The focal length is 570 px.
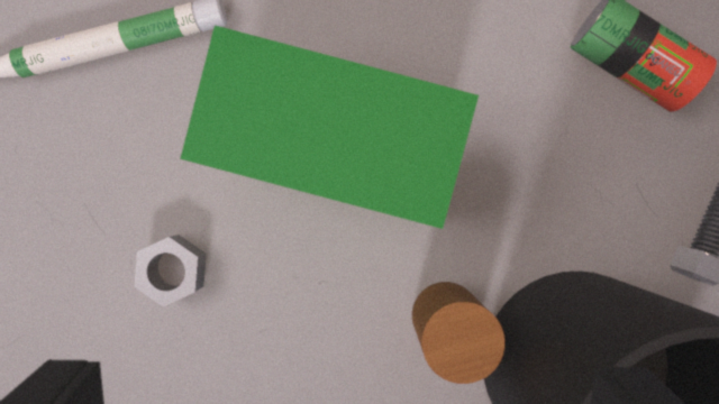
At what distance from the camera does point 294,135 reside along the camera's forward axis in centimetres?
18.4

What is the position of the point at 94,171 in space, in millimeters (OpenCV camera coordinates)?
(-117, -14, 254)

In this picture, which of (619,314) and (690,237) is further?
(690,237)

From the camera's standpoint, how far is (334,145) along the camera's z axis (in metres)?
0.18

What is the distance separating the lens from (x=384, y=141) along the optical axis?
0.18m

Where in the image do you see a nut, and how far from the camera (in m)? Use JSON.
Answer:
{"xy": [153, 277], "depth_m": 0.247}

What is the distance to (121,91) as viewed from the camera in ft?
0.83

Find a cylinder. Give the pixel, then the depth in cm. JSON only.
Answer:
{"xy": [456, 333], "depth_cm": 20.8}

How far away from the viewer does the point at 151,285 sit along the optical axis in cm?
24.1

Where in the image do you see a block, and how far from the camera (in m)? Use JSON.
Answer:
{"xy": [328, 127], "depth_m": 0.183}

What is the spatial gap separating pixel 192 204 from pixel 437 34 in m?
0.13

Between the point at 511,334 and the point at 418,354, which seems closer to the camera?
the point at 511,334

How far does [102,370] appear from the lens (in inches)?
10.07

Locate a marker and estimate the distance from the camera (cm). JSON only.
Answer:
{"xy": [112, 38], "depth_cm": 24.0}

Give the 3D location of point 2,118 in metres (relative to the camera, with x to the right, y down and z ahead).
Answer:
(-0.158, -0.037, 0.254)

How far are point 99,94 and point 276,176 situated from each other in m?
0.12

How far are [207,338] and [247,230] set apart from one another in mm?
51

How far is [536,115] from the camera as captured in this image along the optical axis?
0.25 meters

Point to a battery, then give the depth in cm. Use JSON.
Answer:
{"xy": [644, 54], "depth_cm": 22.5}

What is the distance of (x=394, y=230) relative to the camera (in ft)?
0.83

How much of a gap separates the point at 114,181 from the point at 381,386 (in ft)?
0.49

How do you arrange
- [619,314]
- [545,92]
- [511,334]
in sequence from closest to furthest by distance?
[619,314] → [511,334] → [545,92]
